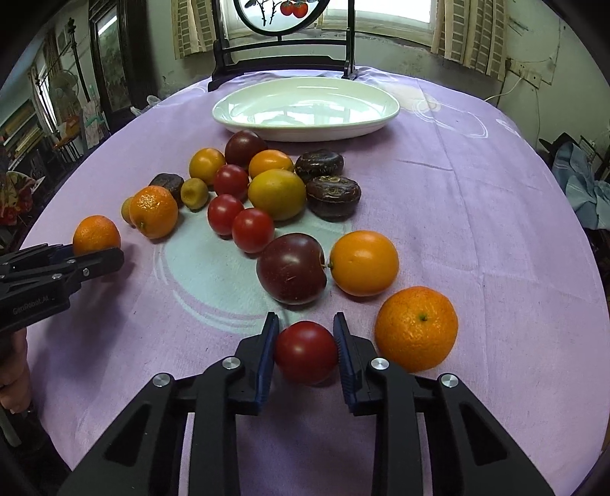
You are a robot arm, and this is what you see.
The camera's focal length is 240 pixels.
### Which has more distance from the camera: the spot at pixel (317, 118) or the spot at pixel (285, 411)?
the spot at pixel (317, 118)

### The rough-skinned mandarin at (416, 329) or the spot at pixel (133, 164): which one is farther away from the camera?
the spot at pixel (133, 164)

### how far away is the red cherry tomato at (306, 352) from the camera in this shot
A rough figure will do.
9 centimetres

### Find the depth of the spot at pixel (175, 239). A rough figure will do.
17 centimetres

